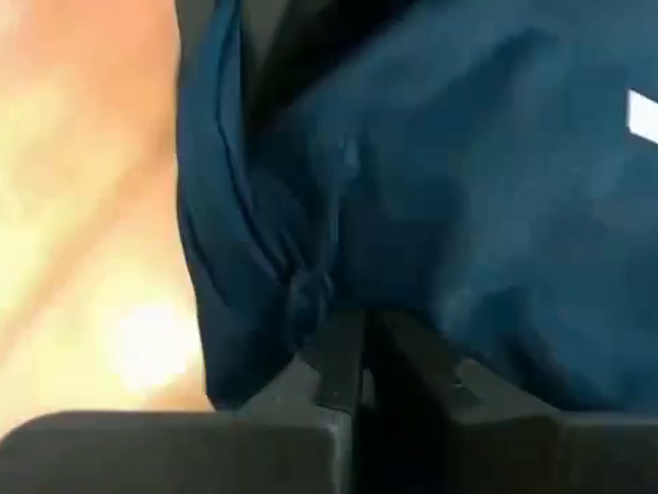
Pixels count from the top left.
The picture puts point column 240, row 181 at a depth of 0.119 m.
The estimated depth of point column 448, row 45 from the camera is 0.114 m.
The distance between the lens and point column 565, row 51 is 0.113 m.
